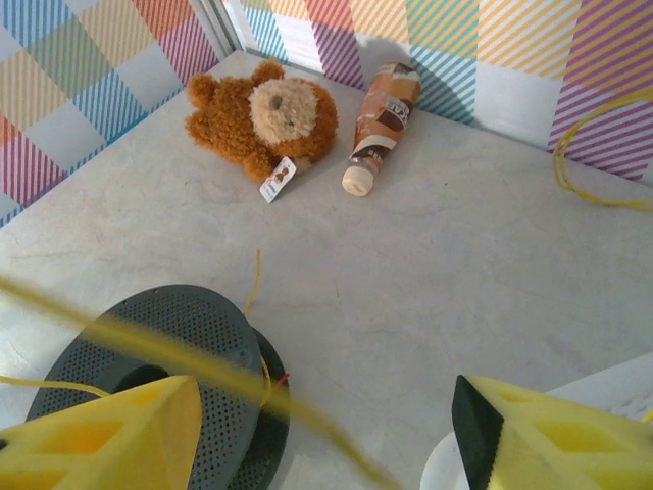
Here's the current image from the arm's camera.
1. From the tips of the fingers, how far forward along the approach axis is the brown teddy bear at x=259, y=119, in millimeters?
402mm forward.
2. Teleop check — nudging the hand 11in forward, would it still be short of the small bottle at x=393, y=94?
yes
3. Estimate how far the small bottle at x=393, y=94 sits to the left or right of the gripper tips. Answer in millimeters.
Looks like 77mm right.
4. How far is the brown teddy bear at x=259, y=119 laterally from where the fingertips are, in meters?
0.074m left, roughly.
